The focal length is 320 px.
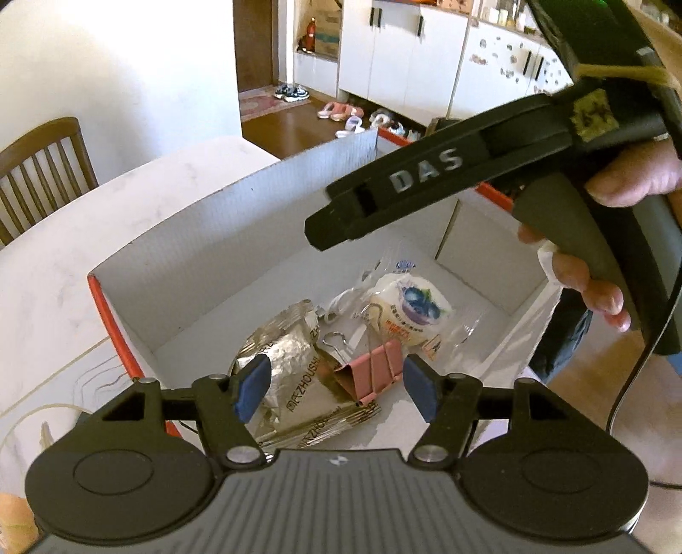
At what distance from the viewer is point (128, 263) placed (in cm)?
18.0

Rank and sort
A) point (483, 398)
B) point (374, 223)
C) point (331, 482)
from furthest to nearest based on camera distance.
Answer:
point (374, 223), point (483, 398), point (331, 482)

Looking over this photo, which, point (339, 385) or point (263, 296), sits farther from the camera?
point (263, 296)

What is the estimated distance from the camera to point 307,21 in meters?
2.001

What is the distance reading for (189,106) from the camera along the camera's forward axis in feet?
3.055

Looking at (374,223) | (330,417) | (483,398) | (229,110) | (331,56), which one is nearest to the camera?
(483,398)

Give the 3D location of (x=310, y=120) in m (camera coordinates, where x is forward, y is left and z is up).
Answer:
(2.138, 0.201, 1.206)

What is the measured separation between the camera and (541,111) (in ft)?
0.237

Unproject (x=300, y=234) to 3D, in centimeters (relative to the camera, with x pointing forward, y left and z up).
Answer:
(30.8, 3.6, 4.9)

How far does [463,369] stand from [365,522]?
235mm

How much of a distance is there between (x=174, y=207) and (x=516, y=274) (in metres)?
0.387

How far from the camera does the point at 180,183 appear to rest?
38.9 cm

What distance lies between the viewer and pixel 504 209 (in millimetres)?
222

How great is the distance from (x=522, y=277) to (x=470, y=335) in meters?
0.070

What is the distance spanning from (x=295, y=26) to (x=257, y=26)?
333 mm

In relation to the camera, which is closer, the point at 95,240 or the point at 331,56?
the point at 95,240

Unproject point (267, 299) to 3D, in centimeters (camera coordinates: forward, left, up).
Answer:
(28.4, 6.3, -1.4)

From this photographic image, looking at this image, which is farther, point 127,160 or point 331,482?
point 127,160

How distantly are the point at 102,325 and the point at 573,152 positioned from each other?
0.368 meters

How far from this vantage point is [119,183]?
0.390 meters

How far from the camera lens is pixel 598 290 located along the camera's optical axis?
0.111 m

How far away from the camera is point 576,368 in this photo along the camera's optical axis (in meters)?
0.964

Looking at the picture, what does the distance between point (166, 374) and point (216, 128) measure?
3.719 ft
